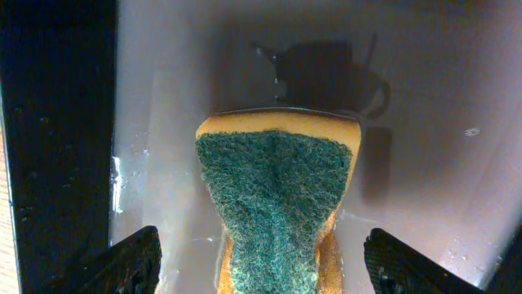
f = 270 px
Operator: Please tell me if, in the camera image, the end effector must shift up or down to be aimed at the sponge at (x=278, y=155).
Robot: up
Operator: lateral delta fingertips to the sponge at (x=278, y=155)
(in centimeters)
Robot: right: 0.6
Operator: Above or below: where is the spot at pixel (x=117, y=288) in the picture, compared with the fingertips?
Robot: below
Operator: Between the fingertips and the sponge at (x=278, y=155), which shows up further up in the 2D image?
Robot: the sponge at (x=278, y=155)
